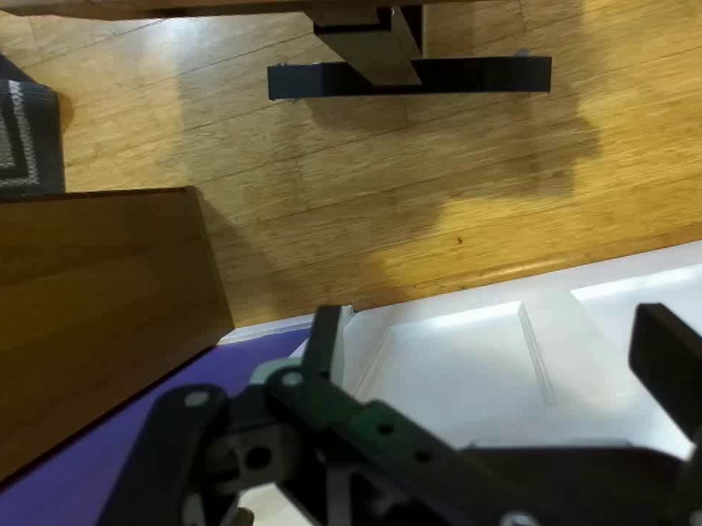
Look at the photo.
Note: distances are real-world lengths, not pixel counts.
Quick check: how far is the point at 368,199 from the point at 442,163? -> 0.22 meters
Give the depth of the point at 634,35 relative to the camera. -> 1.27 meters
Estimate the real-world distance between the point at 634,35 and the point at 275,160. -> 0.97 meters
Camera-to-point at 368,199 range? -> 1.49 meters
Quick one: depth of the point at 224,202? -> 1.57 meters
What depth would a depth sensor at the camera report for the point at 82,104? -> 1.61 meters
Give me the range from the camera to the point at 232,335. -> 1.53 meters
